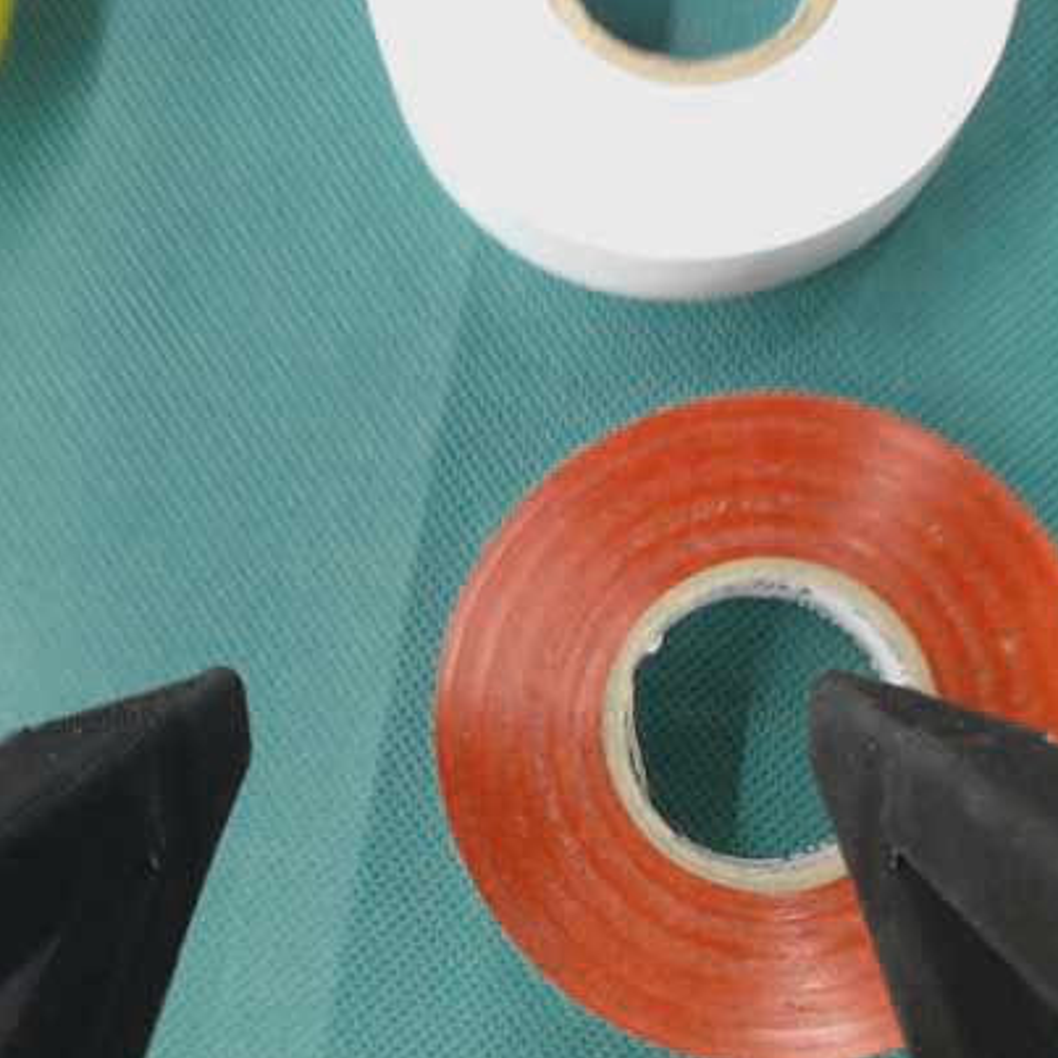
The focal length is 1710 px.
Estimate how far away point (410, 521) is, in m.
0.21
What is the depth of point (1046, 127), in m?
0.21
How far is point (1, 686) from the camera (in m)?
0.21
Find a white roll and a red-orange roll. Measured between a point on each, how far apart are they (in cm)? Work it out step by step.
White roll: pixel (702, 156), depth ≈ 19.1 cm
Red-orange roll: pixel (757, 497), depth ≈ 19.0 cm
Offset in the image plane ≈ 3.9 cm
Depth offset = 19.1 - 19.0 = 0.1 cm
Straight-line distance = √(offset in the image plane² + depth offset²) = √(3.9² + 0.1²) = 3.9 cm
